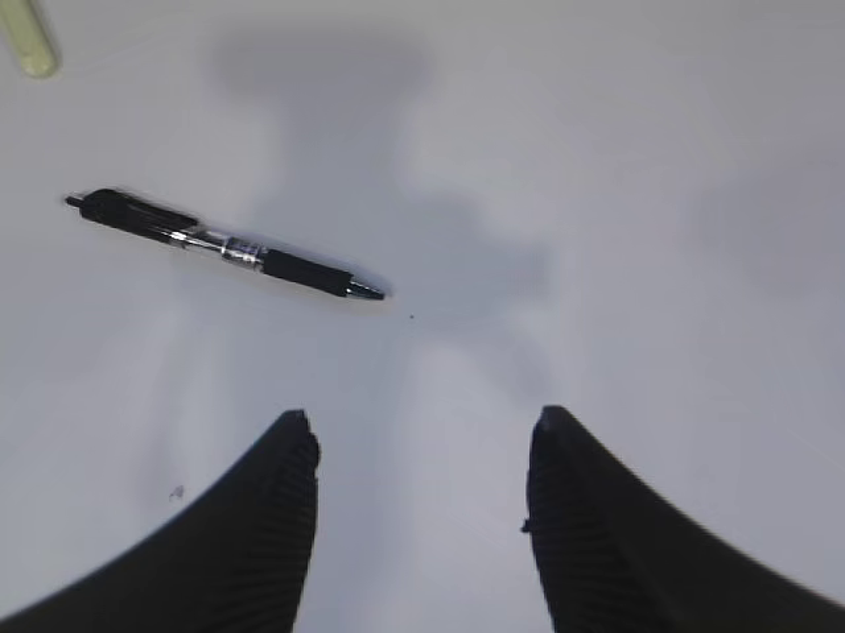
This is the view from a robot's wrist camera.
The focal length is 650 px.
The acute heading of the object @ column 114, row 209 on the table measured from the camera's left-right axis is 18°.
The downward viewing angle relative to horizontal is 87°.
